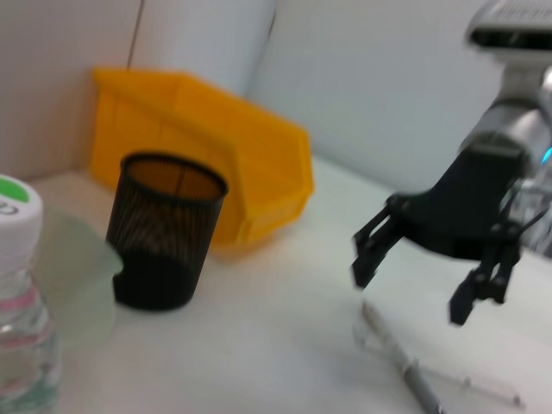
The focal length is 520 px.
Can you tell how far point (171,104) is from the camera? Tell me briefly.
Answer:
Measured from the camera, point (171,104) is 63.0 cm away.
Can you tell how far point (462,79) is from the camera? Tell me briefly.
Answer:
Measured from the camera, point (462,79) is 80.7 cm away.
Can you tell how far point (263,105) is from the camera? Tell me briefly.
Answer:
Measured from the camera, point (263,105) is 95.0 cm away.
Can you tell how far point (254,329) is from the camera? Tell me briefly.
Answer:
Measured from the camera, point (254,329) is 42.3 cm away.
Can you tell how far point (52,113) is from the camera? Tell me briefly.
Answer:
Measured from the camera, point (52,113) is 50.6 cm away.
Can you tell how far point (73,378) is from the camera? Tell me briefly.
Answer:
Measured from the camera, point (73,378) is 32.3 cm away.
